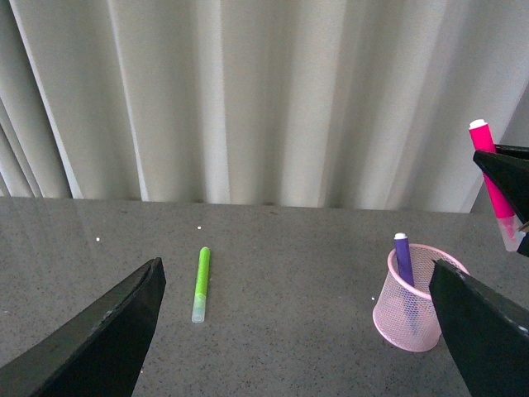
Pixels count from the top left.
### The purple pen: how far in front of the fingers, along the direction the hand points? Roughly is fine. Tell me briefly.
Something like 23 centimetres.

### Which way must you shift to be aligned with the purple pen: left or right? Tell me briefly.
Right, I think.

